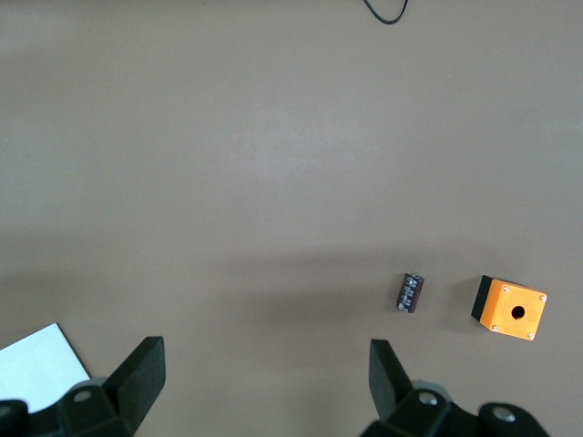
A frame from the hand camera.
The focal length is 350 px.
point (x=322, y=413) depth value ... 63.5 centimeters
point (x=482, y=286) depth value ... 59.8 centimeters
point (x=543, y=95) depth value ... 57.2 centimeters
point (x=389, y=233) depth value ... 60.1 centimeters
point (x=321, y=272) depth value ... 61.1 centimeters
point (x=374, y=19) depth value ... 57.1 centimeters
